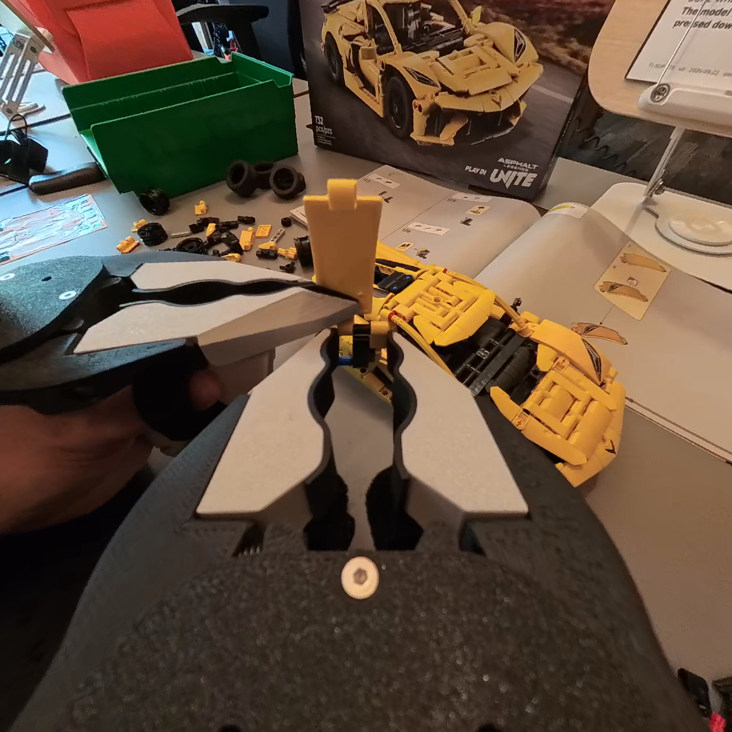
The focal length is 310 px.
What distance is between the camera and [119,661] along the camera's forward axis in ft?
0.135

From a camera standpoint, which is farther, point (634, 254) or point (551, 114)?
point (551, 114)

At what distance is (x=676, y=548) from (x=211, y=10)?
129.7 cm

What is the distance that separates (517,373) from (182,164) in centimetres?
52.1

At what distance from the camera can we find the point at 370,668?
0.134 feet

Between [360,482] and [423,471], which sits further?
[360,482]

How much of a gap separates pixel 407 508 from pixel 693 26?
423 millimetres

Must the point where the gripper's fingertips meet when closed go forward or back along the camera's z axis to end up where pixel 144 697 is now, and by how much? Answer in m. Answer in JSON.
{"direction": "back", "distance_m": 0.114}

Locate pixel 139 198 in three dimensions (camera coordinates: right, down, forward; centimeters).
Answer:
(-31.4, -23.3, 42.6)

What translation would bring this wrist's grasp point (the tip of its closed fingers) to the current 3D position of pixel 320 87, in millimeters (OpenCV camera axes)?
(-69, -411, 318)

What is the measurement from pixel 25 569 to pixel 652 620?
353 mm

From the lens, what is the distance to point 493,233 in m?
0.344

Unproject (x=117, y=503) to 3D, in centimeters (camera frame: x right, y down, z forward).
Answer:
(-15.9, 8.8, 19.6)

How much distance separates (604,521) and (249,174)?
1.757ft

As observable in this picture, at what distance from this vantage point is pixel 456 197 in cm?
42.0

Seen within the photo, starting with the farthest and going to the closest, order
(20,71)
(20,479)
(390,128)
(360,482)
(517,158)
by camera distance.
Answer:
(20,71)
(390,128)
(517,158)
(360,482)
(20,479)

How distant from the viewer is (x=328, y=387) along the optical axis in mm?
105

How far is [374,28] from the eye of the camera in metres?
0.387

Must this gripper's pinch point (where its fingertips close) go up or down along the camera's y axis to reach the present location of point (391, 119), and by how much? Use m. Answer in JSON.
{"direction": "up", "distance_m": 0.342}

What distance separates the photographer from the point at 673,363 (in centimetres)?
26.1

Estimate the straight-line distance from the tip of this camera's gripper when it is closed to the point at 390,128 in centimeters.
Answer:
45.3

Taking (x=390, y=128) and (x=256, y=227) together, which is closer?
(x=256, y=227)

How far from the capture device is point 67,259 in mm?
144

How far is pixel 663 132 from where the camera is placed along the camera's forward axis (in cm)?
206.8

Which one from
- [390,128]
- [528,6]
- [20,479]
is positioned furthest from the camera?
[390,128]

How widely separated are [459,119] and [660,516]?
0.467 metres

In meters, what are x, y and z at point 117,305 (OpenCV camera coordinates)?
(-0.113, -0.027, 0.140)
